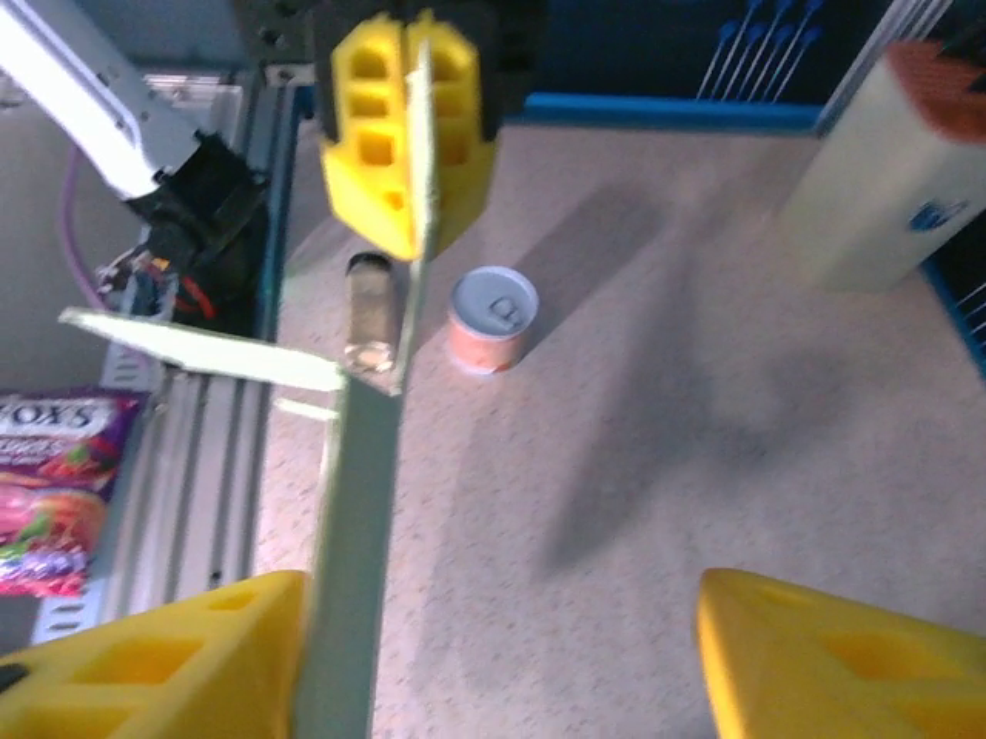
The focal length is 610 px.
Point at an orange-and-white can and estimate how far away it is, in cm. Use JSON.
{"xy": [495, 307], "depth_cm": 52.1}
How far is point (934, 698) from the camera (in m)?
0.057
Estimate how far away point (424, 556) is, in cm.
46.9
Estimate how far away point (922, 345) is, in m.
0.628
